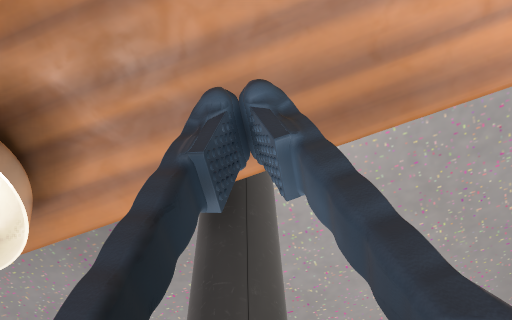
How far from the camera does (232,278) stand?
631 millimetres

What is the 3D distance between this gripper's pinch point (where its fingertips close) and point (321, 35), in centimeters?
17.6

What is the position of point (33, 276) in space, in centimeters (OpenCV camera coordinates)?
(-81.8, 42.8, 161.8)

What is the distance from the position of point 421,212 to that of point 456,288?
1523 millimetres

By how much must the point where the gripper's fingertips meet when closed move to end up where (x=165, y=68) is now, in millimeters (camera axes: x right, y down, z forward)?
(-65, -53, 160)

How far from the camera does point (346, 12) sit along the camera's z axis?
31.7 cm

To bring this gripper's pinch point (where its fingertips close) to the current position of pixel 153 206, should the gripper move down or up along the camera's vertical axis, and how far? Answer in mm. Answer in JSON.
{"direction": "down", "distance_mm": 29}

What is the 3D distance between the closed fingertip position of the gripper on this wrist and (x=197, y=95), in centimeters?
18.2

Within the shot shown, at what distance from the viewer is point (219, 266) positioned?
2.153ft

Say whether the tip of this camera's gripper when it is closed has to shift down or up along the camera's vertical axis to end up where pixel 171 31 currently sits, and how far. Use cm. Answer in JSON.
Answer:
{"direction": "up", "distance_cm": 7.7}

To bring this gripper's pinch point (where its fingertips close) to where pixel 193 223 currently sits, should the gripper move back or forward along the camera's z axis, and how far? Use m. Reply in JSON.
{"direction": "back", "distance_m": 0.038}

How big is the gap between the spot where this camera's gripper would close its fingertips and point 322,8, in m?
0.17

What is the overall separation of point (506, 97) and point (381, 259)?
1384 mm

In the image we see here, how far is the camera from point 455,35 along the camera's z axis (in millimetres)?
329

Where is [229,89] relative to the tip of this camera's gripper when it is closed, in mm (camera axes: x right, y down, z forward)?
(-16, -39, 171)

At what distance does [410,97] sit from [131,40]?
0.22 metres

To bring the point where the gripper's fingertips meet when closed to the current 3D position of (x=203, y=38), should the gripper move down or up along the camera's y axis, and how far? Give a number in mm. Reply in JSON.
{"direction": "up", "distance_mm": 73}

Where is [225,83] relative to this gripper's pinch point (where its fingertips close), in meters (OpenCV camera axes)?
(-0.019, -0.043, 0.168)

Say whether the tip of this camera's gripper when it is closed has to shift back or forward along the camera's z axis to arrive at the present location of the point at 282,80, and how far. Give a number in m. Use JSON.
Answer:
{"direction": "forward", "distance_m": 0.168}

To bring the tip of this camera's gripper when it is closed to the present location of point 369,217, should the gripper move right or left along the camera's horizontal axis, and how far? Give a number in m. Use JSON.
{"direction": "right", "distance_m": 0.031}
